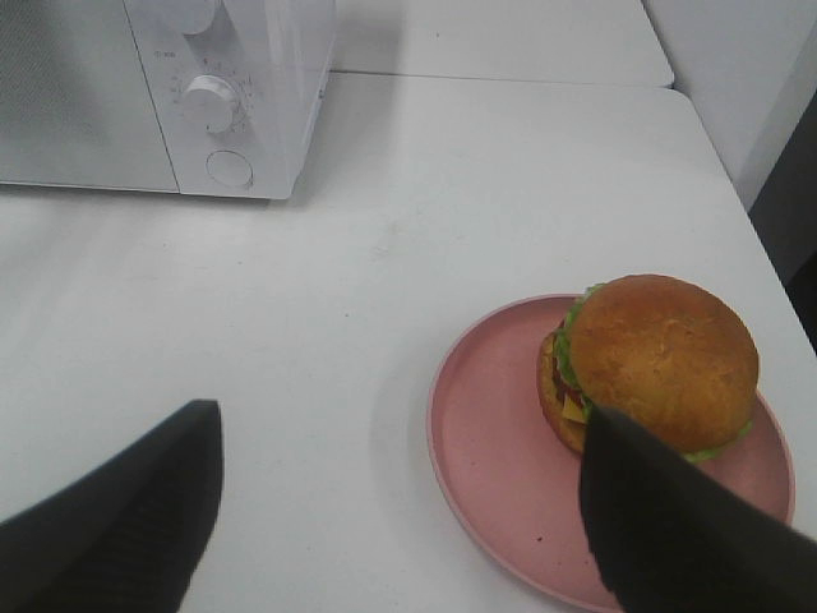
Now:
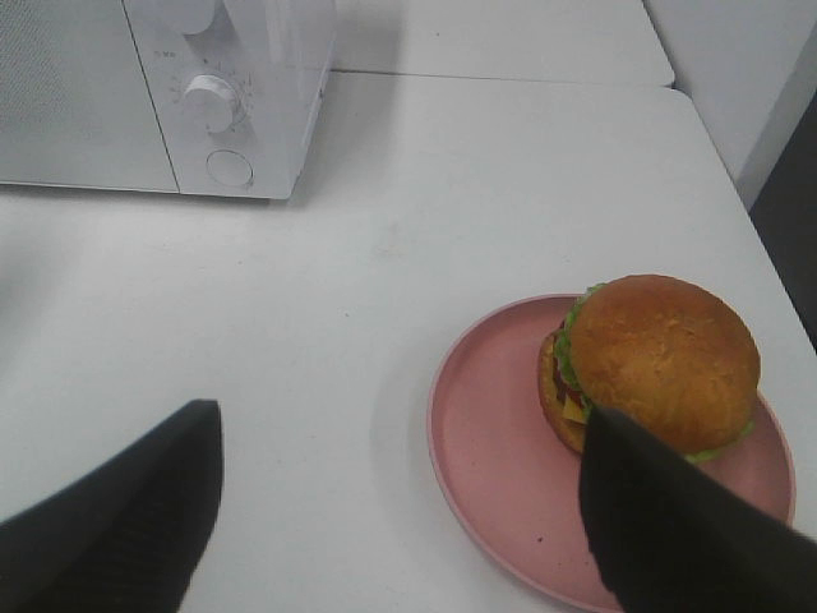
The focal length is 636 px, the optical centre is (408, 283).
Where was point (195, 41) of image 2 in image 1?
[196, 41]
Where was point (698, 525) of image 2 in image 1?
on the gripper
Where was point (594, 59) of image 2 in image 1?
[594, 60]
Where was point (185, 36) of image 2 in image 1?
[186, 36]
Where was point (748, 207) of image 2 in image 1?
[748, 208]
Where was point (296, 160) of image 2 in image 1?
[297, 160]
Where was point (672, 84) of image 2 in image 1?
[671, 85]
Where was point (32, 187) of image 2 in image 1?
[33, 187]
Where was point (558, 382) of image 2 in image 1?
[558, 382]
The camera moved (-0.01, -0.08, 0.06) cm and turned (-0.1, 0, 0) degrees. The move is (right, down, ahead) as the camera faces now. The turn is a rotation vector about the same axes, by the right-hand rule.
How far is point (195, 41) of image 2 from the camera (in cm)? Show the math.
Match in image 1: (196, 41)
Lens distortion: small
With the camera's turn undone = (196, 41) rotated by (0.1, 0, 0) degrees = (196, 40)
Parallax in x = 196 − 195 = 1 px, too small to triangulate
Estimated depth ≈ 43.1 cm
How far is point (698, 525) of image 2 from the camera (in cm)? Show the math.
Match in image 1: it moves with the camera, so can't triangulate
Estimated depth ≈ 8.4 cm
